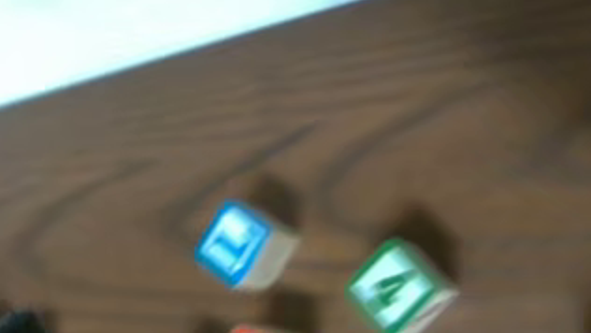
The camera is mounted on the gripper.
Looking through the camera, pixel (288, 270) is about 0.306m away.
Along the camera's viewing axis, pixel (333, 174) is 0.307m out.
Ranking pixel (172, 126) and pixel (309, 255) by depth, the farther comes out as pixel (172, 126).
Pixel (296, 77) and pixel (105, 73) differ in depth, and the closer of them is pixel (296, 77).
